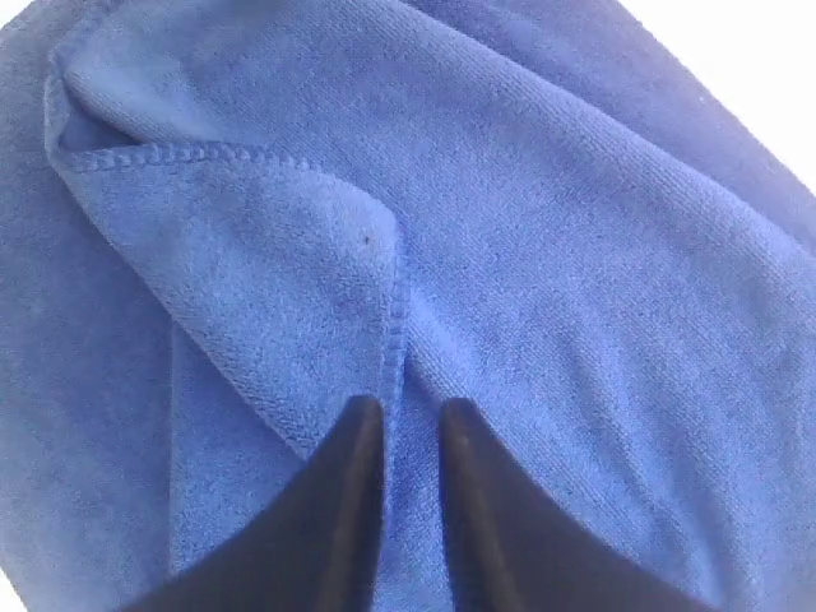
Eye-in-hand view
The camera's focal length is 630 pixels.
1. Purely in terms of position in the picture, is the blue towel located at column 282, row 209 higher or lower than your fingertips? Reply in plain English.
In the picture, the blue towel located at column 282, row 209 appears higher than the fingertips.
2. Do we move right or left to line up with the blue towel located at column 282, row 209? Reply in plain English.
Looks like left.
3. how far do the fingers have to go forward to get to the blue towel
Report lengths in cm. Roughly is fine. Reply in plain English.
About 8cm.
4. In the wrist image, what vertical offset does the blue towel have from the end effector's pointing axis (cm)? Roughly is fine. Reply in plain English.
Offset is 3cm up.
